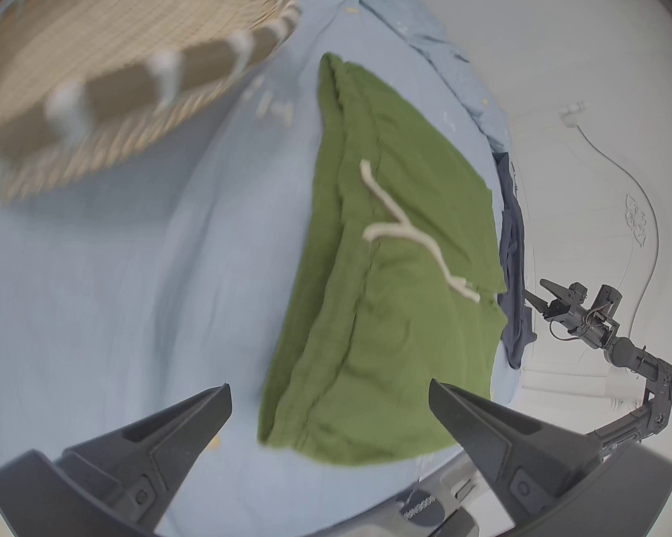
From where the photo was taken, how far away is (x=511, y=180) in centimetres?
66.3

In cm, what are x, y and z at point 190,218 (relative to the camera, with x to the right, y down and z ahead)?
(-8.5, -3.0, 10.9)

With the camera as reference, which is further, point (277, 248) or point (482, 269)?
point (482, 269)

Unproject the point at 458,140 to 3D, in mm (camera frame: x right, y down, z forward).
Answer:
(272, -286, 403)

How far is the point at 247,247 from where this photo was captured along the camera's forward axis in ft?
0.429

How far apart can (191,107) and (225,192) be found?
71mm

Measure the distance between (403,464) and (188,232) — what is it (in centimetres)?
33.0

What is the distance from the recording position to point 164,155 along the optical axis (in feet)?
0.333

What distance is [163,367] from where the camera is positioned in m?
0.092

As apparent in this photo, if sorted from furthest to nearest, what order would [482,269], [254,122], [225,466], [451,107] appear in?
[451,107] > [482,269] > [254,122] > [225,466]

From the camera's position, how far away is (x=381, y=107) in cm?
20.1

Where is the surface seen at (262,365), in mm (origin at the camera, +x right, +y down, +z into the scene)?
(-48, 63, 127)

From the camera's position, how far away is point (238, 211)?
0.129 meters

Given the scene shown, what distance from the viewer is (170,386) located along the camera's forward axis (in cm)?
9.3

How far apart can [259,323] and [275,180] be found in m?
0.100

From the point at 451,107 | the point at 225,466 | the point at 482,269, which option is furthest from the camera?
the point at 451,107

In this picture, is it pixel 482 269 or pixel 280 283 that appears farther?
pixel 482 269

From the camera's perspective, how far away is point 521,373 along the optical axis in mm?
635

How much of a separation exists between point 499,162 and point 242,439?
95.5 centimetres

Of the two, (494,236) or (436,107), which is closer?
(436,107)

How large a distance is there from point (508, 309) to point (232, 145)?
676 mm

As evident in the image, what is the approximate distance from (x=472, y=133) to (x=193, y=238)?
0.726m

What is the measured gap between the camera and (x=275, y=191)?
0.476 feet
